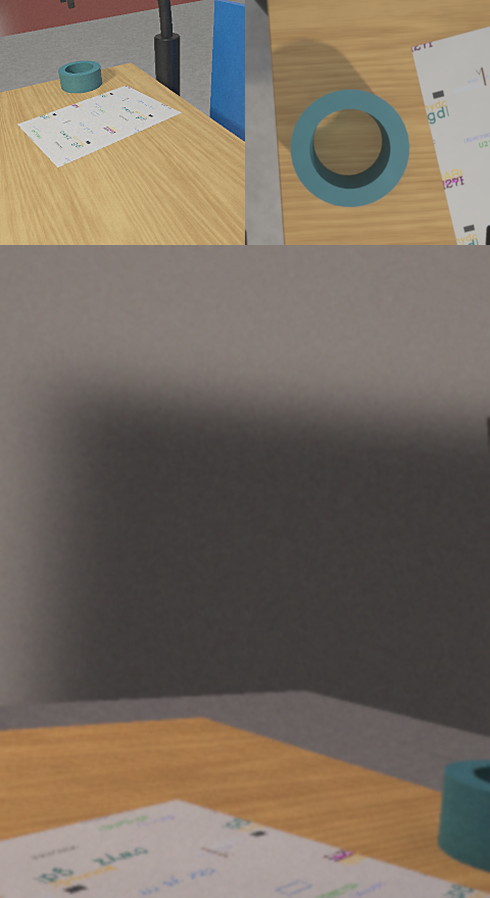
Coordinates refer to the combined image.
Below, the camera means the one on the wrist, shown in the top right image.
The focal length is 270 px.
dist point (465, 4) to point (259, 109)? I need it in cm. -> 97.0 cm.
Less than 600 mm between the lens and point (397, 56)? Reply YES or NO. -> YES.
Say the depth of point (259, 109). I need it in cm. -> 109.8 cm.
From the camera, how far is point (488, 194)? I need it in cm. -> 32.6 cm.
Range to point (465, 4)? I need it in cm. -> 30.5 cm.
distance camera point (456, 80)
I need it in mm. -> 311 mm.
